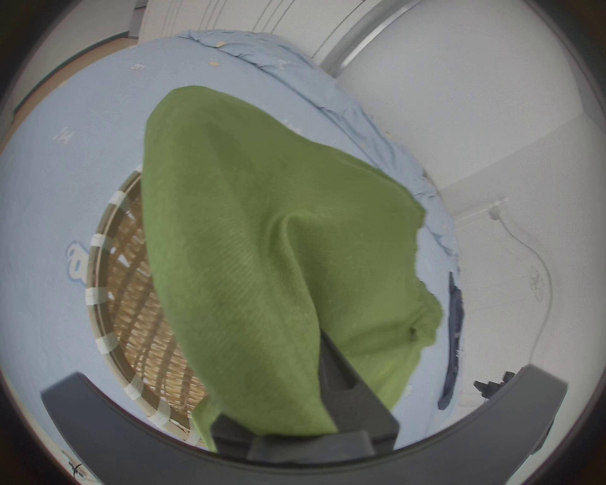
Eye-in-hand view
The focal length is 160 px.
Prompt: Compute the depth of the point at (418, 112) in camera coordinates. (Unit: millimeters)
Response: 946 mm.

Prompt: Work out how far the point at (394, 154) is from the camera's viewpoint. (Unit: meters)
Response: 0.513 m.

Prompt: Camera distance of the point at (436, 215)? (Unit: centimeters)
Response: 64.2 cm.

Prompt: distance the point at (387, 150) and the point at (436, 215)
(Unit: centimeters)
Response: 41.7 cm.

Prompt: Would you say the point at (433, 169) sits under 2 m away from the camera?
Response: Yep.

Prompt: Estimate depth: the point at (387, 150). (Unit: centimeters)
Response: 50.0 cm.

